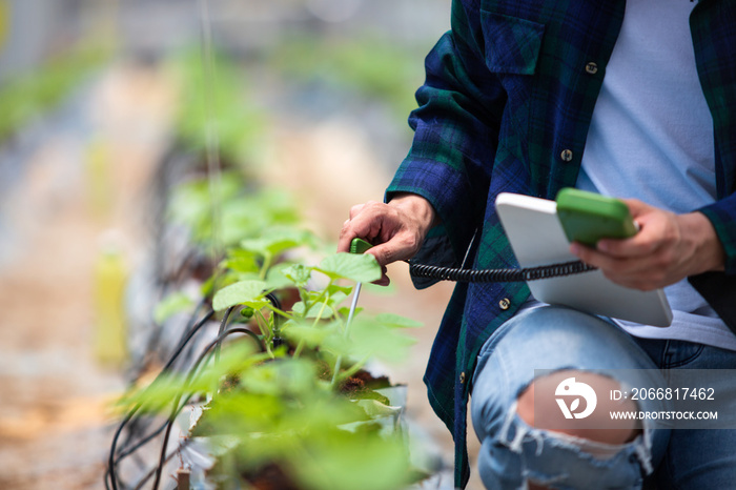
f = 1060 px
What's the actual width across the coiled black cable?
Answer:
I'd estimate 1.3 cm.
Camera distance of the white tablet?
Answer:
Close to 103.8 cm.
